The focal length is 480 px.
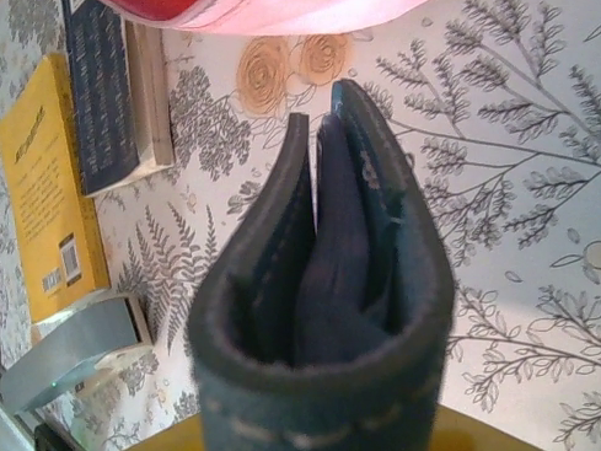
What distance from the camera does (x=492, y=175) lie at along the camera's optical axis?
0.164 m

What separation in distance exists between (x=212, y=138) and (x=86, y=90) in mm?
156

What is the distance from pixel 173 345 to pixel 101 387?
0.420 ft

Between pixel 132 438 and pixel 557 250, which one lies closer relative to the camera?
pixel 557 250

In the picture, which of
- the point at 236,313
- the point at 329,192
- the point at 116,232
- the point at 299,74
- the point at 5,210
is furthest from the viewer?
the point at 5,210

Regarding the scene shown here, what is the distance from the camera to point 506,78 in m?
0.158

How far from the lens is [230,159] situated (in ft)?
0.872

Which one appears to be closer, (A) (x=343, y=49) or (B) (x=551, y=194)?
(B) (x=551, y=194)

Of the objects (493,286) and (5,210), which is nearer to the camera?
(493,286)

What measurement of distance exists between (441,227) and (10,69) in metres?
0.537

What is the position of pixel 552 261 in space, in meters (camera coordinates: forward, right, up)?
(0.152, 0.081, -0.012)

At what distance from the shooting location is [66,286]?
408 millimetres

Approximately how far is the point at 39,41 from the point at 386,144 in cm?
49.2

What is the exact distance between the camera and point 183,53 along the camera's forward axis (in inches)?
11.49

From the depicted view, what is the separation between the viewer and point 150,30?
1.007 feet

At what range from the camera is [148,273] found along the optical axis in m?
0.339

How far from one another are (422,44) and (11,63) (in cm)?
50.9

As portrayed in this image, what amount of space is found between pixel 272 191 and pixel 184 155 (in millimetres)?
240

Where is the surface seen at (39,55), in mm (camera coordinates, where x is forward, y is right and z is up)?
(463, -249, 162)

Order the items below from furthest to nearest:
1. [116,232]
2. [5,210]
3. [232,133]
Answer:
[5,210]
[116,232]
[232,133]

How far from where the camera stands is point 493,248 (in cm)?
16.5

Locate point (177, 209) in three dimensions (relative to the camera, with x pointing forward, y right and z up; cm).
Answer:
(30.7, -7.8, 1.0)

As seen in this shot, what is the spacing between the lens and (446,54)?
0.173 meters
